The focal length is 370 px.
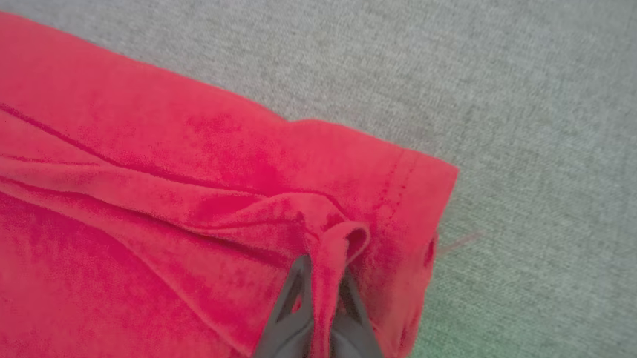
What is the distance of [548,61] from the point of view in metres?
0.140

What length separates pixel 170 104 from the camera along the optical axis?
0.402 feet

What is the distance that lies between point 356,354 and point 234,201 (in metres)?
0.061

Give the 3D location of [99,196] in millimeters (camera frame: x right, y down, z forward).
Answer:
(-69, 6, 113)

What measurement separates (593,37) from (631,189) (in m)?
0.063

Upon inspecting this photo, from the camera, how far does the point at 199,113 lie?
12.1 centimetres

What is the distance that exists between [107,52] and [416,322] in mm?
140

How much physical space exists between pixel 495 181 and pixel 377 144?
0.046 metres

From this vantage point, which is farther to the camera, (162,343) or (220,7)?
(220,7)

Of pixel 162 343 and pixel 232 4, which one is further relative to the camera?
pixel 232 4

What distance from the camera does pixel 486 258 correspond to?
0.383ft

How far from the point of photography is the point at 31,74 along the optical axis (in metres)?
0.131

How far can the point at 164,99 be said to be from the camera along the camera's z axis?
12.3 cm

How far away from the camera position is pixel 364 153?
0.353 ft

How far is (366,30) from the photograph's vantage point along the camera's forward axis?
0.472ft

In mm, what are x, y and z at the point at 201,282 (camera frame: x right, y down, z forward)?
(-35, 32, 108)

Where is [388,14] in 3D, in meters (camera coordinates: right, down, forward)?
(0.027, -0.064, 0.147)

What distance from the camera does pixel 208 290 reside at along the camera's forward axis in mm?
107

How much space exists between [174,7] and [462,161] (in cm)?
12.6
